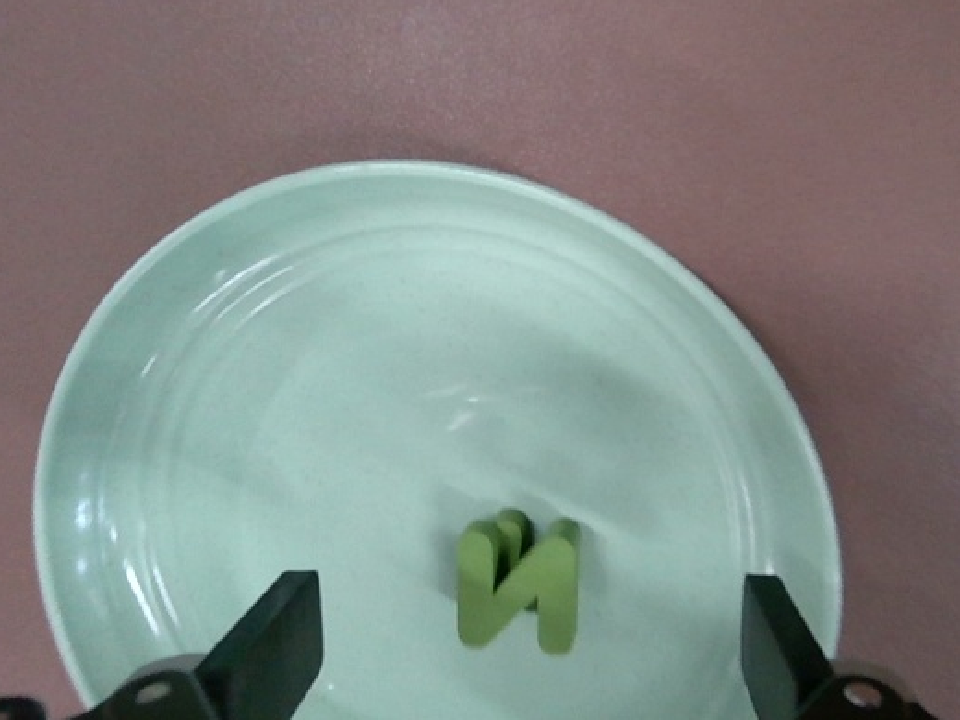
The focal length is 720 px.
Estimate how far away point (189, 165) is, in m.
0.189
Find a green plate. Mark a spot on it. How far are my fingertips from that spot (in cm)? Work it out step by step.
Where the fingertips would meet: at (531, 614), depth ≈ 16.4 cm
Green plate: at (372, 355), depth ≈ 18.9 cm
Forward = object depth - fingertip depth = 18.9 - 16.4 = 2.5 cm
Right of the fingertips ≈ -4.3 cm
Down from the fingertips ≈ -5.9 cm
Straight-line distance = √(forward² + right² + down²) = √(2.5² + (-4.3)² + (-5.9)²) = 7.7 cm
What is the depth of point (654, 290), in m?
0.163
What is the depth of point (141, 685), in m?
0.104
